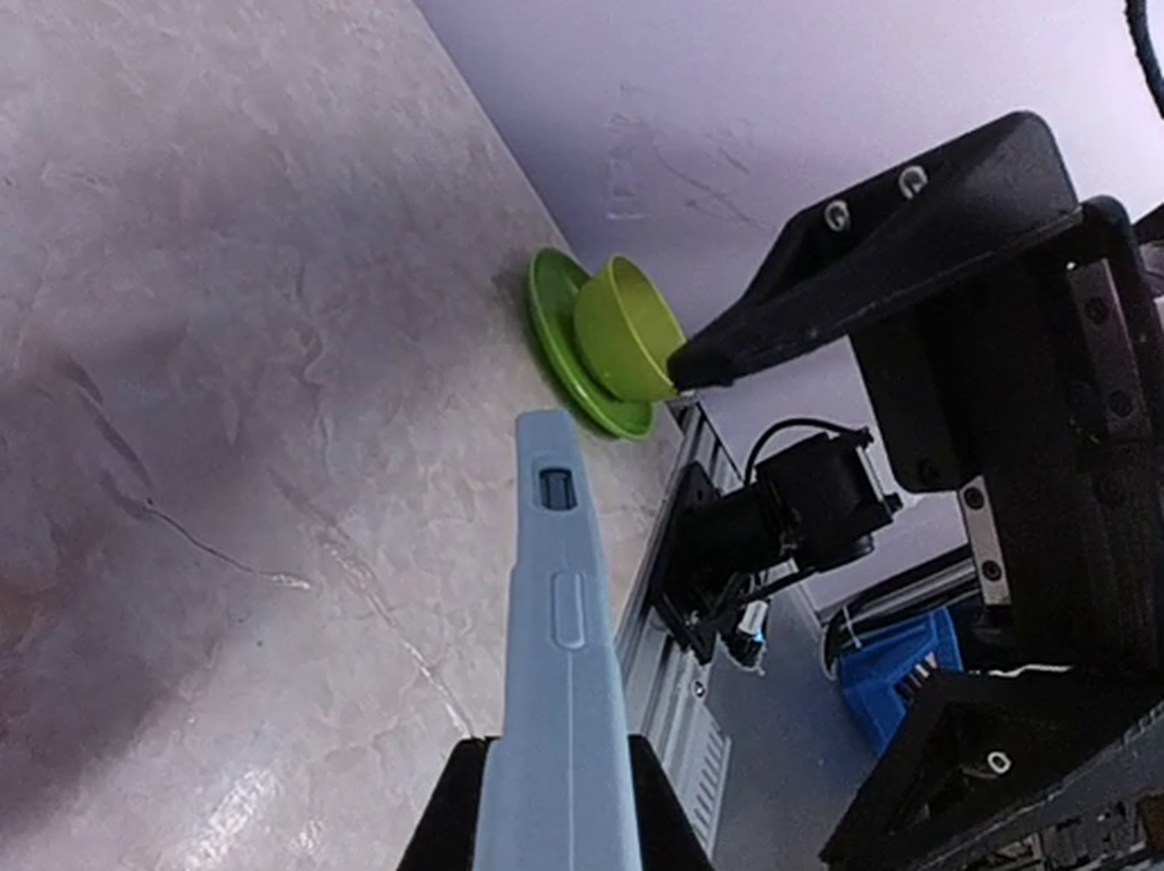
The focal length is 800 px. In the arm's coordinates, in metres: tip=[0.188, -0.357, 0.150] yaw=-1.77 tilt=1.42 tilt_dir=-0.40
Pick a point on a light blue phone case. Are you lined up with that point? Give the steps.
Light blue phone case: pixel (559, 689)
Going straight down, the gripper lands at: (86, 851)
Error right in the picture ≈ -0.021 m (as if seen from straight overhead; perspective puts the point's pixel right of the landing spot)
Error up in the picture ≈ -0.002 m
Picture right, in the arm's axes = (cos(yaw), sin(yaw)) = (cos(-1.77), sin(-1.77)) = (-0.198, -0.980)
Picture up, in the arm's axes = (-sin(yaw), cos(yaw)) = (0.980, -0.198)
Move = error right · picture right + error up · picture up = -0.021 · (-0.198, -0.980) + (-0.002) · (0.980, -0.198) = (0.002, 0.021) m
New position = tip + move = (0.188, -0.357) + (0.002, 0.021) = (0.190, -0.336) m
Distance to move = √(0.002² + 0.021²) = 0.021 m
Lined up (within 0.02 m)? 0.021 ≥ 0.02, so no
